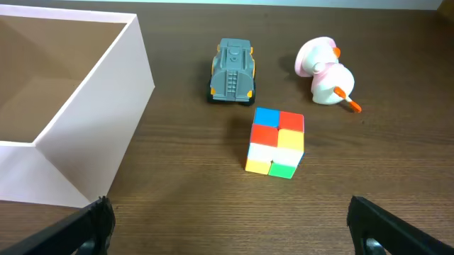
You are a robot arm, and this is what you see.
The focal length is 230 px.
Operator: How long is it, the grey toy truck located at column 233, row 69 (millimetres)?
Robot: 79 millimetres.
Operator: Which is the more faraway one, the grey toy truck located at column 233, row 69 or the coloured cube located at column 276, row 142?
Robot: The grey toy truck.
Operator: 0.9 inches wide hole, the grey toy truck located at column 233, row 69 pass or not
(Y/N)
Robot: N.
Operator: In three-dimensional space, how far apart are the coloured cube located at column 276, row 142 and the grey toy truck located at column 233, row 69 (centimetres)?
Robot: 10.1 centimetres.
